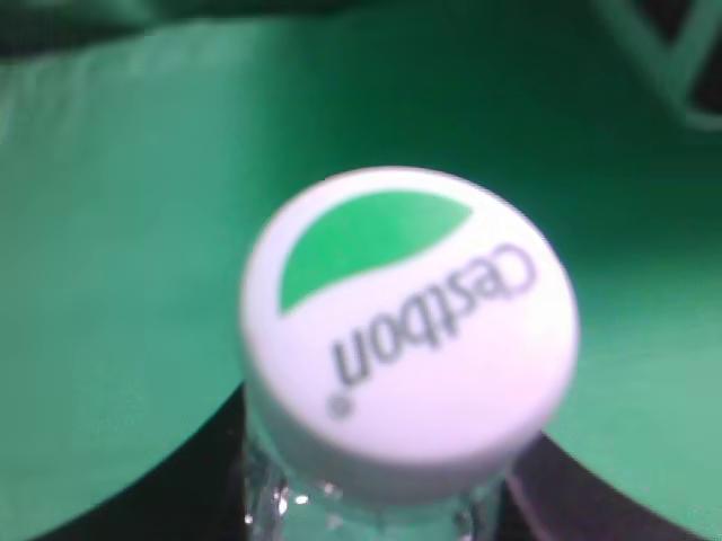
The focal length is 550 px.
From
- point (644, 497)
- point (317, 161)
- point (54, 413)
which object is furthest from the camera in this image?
point (317, 161)

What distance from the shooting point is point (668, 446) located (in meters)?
0.26

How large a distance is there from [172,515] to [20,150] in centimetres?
44.0

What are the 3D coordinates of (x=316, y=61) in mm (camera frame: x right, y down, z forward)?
(-37, -159, 464)

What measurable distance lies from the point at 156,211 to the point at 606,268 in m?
0.28

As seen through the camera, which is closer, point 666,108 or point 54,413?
point 54,413

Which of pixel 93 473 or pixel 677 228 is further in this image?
pixel 677 228

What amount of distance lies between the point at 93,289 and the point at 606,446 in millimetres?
295

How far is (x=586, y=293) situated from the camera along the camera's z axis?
1.020ft

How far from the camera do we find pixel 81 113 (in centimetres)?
44.2

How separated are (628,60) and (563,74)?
0.05 meters

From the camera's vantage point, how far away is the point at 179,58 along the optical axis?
0.48 m

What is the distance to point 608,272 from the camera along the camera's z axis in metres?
0.32

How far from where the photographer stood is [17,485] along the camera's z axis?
0.27 m

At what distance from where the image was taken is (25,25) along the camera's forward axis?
0.49 metres

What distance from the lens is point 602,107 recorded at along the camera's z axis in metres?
0.40

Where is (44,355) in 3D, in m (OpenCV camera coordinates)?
(-0.177, 0.058, 0.313)
